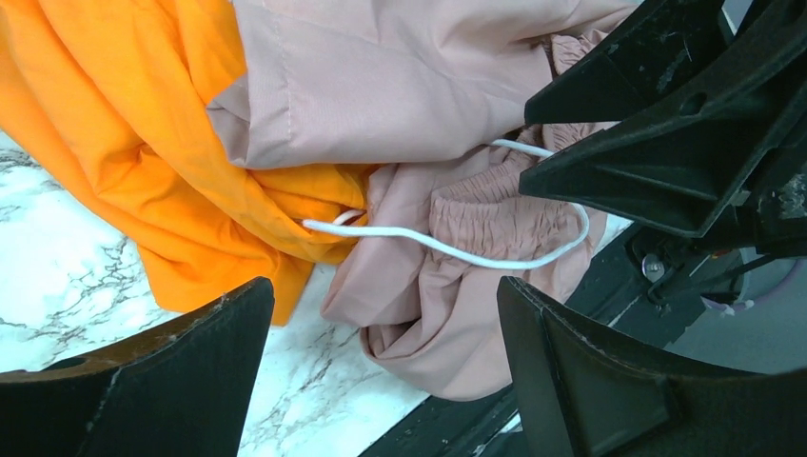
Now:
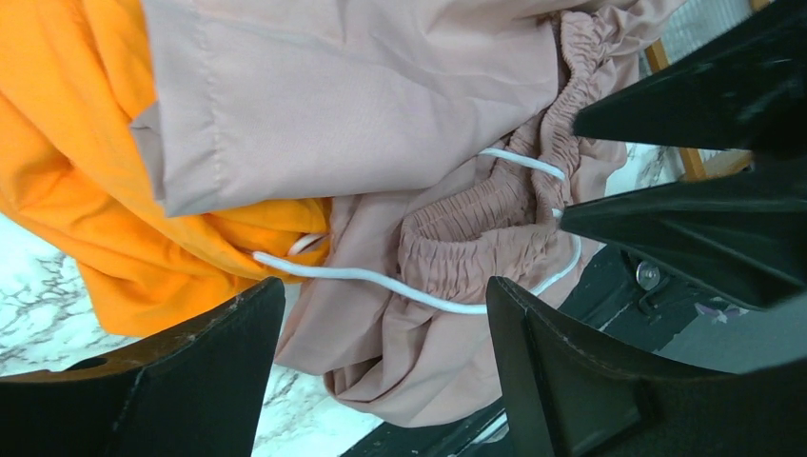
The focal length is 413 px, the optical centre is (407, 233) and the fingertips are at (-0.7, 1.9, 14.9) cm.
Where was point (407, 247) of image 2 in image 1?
[438, 210]
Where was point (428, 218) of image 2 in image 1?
[452, 194]
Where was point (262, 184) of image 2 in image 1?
[323, 139]
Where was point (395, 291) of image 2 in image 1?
[430, 248]
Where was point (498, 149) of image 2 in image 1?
[508, 140]
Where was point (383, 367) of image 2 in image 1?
[422, 320]
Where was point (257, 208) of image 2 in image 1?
[308, 177]
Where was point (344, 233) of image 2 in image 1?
[382, 203]
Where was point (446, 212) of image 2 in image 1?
[467, 190]
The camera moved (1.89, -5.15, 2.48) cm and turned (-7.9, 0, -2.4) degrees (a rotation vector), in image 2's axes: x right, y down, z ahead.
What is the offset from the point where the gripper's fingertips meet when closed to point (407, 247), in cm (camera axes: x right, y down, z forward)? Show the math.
Match in image 1: (438, 210)
Lens distortion: small
With the camera's turn undone = (438, 210) rotated by (7.9, 0, 2.4) degrees = (441, 153)
Disparity in y = 153 - 247 = -94 px
Pixels from centre = 153 - 233 = -80 px
Depth = (focal length · move down - pixels from centre · move ahead) / disparity = (413 · (-5.15) - (-80) · 2.48) / (-94) = (-2126.95 - (-198.4)) / (-94) = -1928.55 / (-94) = 20.5 cm
Right of the camera = (x - centre x) · depth / focal length = (407 - 407) · 20.5 / 413 = 0.0 cm
Down from the camera = (y - centre y) · depth / focal length = (247 - 233) · 20.5 / 413 = 0.7 cm
Offset = (right, down, depth) - fingertips = (0.0, 0.7, 20.5) - (-0.7, 1.9, 14.9) = (0.7, -1.2, 5.6) cm
Between the fingers? no
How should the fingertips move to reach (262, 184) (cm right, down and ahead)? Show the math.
Match in image 1: (323, 139)
Lens distortion: small
With the camera's turn undone = (323, 139) rotated by (7.9, 0, 2.4) degrees = (325, 73)
Disparity in y = 73 - 184 = -111 px
Pixels from centre = 73 - 233 = -160 px
Depth = (focal length · move down - pixels from centre · move ahead) / disparity = (413 · (-5.15) - (-160) · 2.48) / (-111) = (-2126.95 - (-396.8)) / (-111) = -1730.15 / (-111) = 15.6 cm
Right of the camera = (x - centre x) · depth / focal length = (262 - 407) · 15.6 / 413 = -5.5 cm
Down from the camera = (y - centre y) · depth / focal length = (184 - 233) · 15.6 / 413 = -1.9 cm
Offset = (right, down, depth) - fingertips = (-5.5, -1.9, 15.6) - (-0.7, 1.9, 14.9) = (-4.8, -3.8, 0.7) cm
Between the fingers? no
